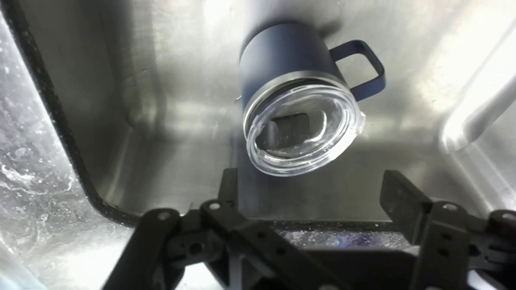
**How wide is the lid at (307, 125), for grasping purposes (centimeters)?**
Just about 9.0 cm.

